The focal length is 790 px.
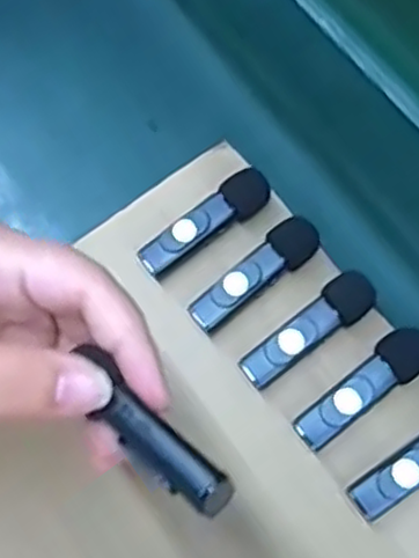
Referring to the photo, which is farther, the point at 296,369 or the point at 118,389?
the point at 296,369

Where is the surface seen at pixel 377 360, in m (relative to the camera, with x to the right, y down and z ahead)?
(0.069, 0.033, 0.324)

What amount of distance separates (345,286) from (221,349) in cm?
5.9

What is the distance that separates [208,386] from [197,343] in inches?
0.73

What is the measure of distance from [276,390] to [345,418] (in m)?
0.032

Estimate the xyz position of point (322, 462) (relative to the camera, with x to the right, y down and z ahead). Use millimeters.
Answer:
(46, 74, 324)

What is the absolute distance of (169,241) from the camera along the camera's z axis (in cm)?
33.7

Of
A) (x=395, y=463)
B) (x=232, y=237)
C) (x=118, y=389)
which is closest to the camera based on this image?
(x=118, y=389)

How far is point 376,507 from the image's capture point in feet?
1.021

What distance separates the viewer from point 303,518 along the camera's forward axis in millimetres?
320

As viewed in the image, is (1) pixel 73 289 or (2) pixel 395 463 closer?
(1) pixel 73 289

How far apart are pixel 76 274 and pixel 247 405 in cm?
12.0

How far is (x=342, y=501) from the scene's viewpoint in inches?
12.65

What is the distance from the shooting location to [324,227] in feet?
1.151

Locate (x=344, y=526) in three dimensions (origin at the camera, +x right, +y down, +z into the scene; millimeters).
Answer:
(54, 97, 320)

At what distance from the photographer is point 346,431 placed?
1.070 ft

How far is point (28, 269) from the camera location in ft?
0.787

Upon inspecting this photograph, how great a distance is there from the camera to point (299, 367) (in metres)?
0.334

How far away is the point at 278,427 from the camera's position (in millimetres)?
328

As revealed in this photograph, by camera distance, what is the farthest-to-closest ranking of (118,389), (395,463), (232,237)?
(232,237), (395,463), (118,389)

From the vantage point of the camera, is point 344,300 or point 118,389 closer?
point 118,389

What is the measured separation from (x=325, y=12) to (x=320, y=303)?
165 millimetres

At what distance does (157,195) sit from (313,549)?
16.3 centimetres
